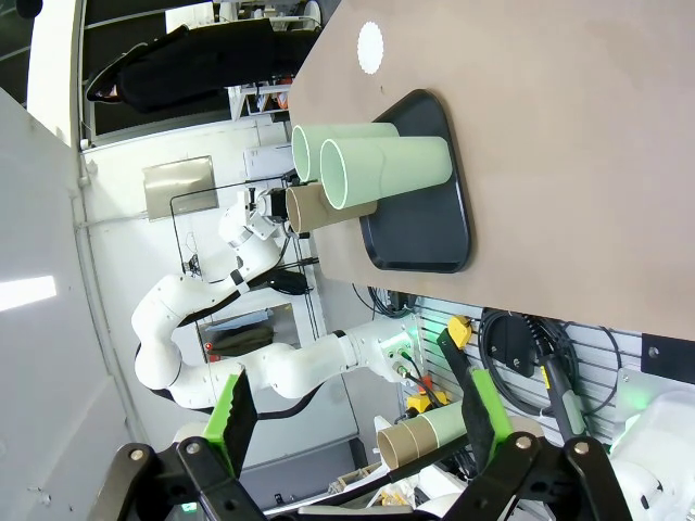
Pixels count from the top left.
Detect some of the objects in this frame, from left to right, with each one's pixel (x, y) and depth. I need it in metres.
light green cup: [307, 141]; 0.533 m
brown cardboard cup: [308, 208]; 0.668 m
light green cup: [354, 170]; 0.434 m
white round paper: [370, 49]; 0.610 m
brown cardboard cup: [396, 445]; 0.672 m
brown cardboard cup: [422, 432]; 0.689 m
black tray: [428, 229]; 0.591 m
light green cup: [447, 423]; 0.706 m

